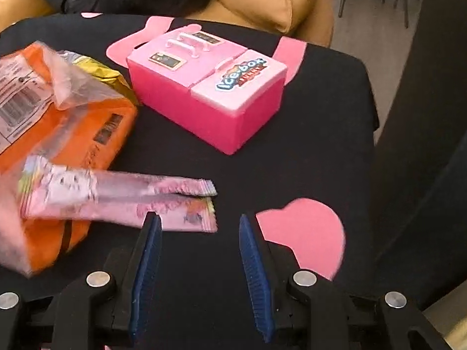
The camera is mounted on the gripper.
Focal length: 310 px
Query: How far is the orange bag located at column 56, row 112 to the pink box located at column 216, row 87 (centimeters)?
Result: about 11.5cm
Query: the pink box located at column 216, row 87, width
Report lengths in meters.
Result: about 0.080m
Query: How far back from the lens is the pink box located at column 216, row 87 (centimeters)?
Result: about 20.6cm
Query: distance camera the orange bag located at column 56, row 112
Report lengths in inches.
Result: about 8.0in
